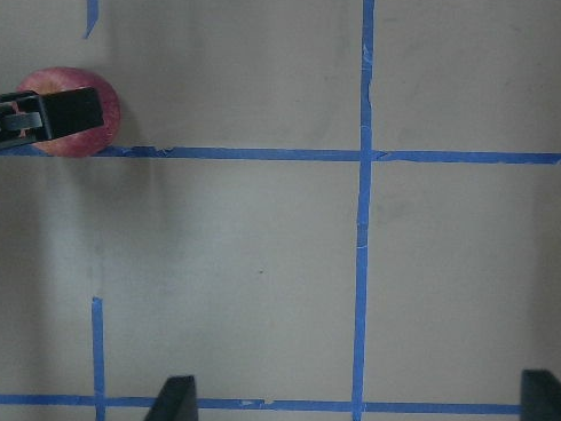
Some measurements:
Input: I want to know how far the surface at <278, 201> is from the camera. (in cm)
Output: 48.4 cm
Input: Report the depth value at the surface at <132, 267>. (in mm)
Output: 503 mm
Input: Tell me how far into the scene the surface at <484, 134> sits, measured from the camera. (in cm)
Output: 46.2 cm
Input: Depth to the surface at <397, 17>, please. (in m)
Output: 0.454 m
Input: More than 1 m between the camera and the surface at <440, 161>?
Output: No
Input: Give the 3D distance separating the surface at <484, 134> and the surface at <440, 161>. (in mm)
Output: 46 mm
